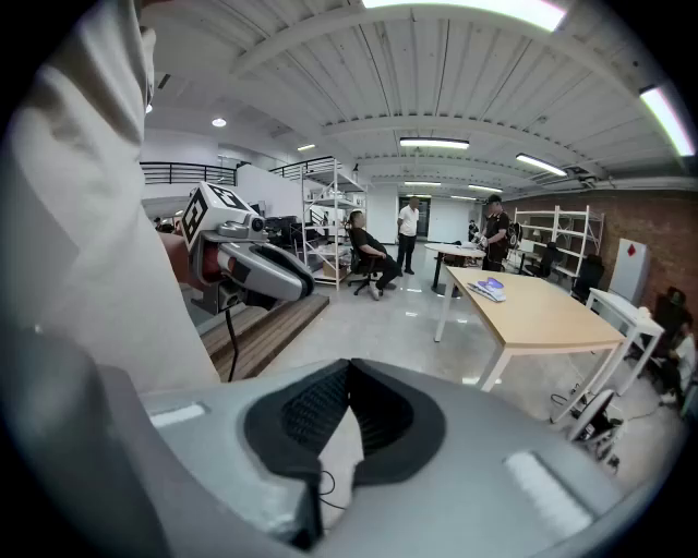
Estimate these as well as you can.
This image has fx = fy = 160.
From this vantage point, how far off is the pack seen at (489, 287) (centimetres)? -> About 76.4 cm
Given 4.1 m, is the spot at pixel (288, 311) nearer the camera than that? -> Yes
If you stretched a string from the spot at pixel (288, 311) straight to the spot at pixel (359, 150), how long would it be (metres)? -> About 4.212 m
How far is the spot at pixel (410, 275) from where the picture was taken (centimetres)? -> About 354.4 cm
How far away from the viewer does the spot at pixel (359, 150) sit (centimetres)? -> About 364.5 cm
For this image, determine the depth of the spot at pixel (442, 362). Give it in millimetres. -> About 1301 mm
